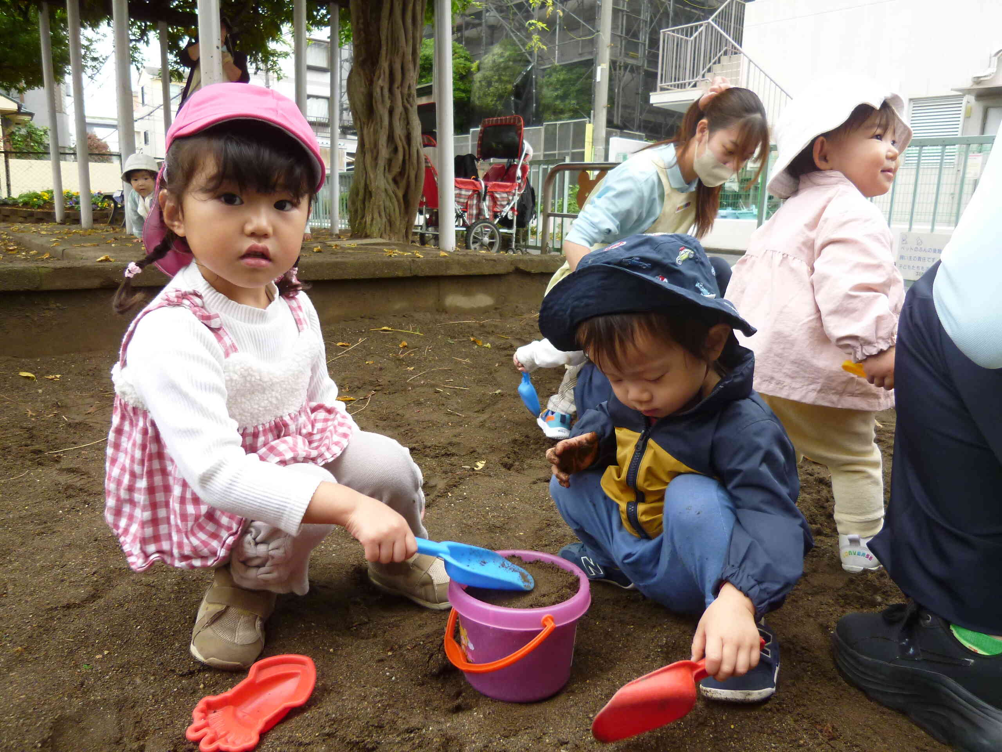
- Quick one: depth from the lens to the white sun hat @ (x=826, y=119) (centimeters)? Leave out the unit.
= 148.1
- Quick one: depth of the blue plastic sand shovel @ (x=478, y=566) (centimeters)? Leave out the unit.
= 112.6
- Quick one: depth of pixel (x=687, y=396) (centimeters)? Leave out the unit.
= 116.9
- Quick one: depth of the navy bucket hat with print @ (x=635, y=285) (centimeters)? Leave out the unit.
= 110.2
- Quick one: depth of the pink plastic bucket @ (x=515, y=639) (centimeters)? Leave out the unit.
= 107.8
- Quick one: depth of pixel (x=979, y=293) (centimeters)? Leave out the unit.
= 91.7
